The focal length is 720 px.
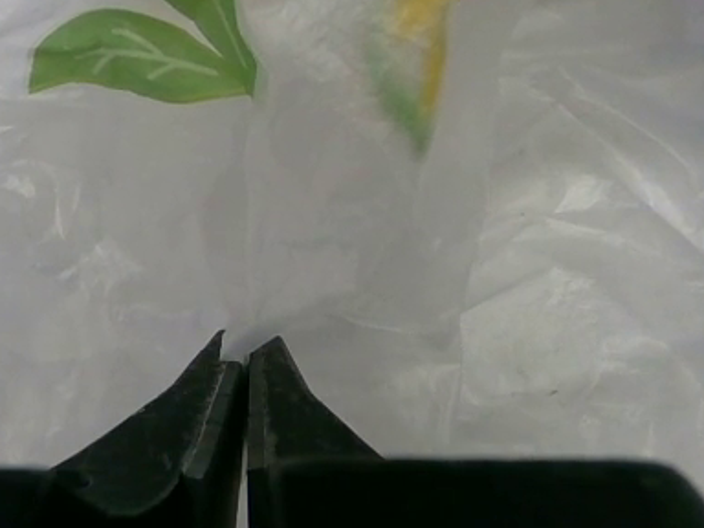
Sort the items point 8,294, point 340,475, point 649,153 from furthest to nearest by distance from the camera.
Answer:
point 649,153 → point 8,294 → point 340,475

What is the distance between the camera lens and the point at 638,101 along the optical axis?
9.86 inches

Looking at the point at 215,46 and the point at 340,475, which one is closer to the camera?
the point at 340,475

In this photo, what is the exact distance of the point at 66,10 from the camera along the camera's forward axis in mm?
217

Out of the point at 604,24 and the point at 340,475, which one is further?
the point at 604,24

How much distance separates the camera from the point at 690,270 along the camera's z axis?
9.91 inches

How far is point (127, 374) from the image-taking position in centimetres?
21.8

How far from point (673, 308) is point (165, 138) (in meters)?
0.179

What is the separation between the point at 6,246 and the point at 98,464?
162mm

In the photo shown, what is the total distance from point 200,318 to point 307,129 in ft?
0.224

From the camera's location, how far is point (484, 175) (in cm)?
24.0

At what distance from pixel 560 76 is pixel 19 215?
0.604 ft

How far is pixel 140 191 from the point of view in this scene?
0.221 metres

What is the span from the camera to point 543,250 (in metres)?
0.247

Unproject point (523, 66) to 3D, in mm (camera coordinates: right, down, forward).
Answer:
(57, -67, 244)

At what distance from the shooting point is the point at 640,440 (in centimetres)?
24.3

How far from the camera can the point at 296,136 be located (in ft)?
0.728

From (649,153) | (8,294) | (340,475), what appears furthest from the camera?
(649,153)

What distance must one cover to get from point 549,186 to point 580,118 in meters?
0.025

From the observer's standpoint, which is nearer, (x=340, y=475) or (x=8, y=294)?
(x=340, y=475)

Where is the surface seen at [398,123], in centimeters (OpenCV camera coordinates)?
(1.5, -4.5, 22.7)

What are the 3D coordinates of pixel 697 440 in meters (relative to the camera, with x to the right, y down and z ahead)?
(0.114, 0.058, 0.246)
